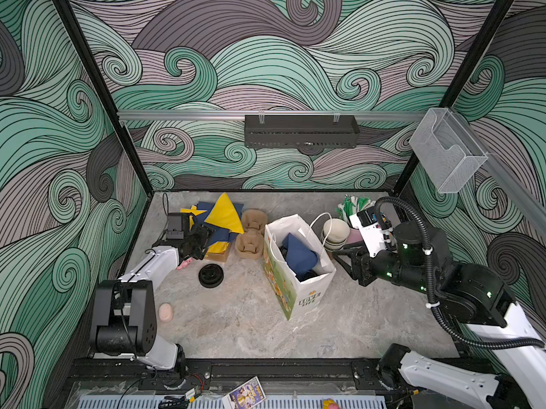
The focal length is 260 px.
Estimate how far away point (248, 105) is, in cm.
96.6
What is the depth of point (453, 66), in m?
0.848
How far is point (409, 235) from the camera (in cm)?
41.1
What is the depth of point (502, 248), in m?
0.739
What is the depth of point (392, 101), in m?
0.950
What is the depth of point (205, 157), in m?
1.149
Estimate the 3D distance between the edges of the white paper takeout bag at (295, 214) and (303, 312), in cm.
29.7
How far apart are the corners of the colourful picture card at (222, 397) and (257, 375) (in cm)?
10.7
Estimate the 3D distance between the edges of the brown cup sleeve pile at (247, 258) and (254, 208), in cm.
22.7
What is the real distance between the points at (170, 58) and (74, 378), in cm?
101.2
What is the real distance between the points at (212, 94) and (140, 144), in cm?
39.1
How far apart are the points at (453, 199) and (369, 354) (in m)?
0.607
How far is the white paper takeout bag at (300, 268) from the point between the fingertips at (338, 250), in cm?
18.5
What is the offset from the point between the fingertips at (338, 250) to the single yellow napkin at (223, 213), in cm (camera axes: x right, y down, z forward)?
-33.5, -8.1, 45.4
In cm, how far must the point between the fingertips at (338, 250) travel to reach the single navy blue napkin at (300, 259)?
18.8
